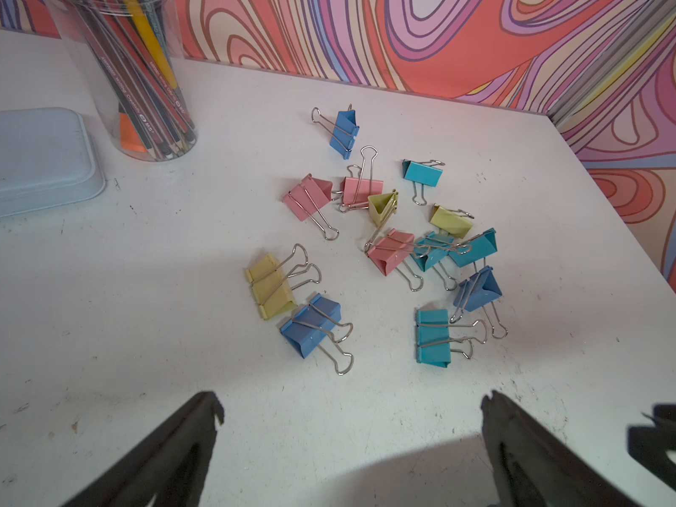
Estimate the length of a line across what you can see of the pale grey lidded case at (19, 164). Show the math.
Real size ≈ 9.1 cm
Opposite edges: (16, 110), (23, 212)
Apparent size = √((23 - 16)² + (212 - 110)²) = 102 px
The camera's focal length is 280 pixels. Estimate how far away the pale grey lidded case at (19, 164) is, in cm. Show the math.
Distance from the camera = focal length × real size / apparent size = 280 × 9.1 / 102 = 25.0 cm
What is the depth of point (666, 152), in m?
0.533
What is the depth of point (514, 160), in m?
0.525
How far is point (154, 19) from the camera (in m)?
0.220
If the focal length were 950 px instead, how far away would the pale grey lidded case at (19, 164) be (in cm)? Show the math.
Distance from the camera = focal length × real size / apparent size = 950 × 9.1 / 102 = 84.8 cm
